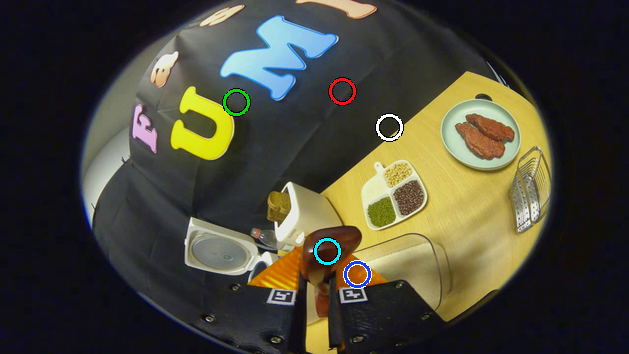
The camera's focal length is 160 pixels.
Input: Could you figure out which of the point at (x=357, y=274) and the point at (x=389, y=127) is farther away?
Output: the point at (x=389, y=127)
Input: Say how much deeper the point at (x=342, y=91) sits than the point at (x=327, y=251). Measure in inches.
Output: 13.7 in
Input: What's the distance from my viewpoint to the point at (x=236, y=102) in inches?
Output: 16.8 in
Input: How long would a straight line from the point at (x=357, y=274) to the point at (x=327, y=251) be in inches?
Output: 1.6 in
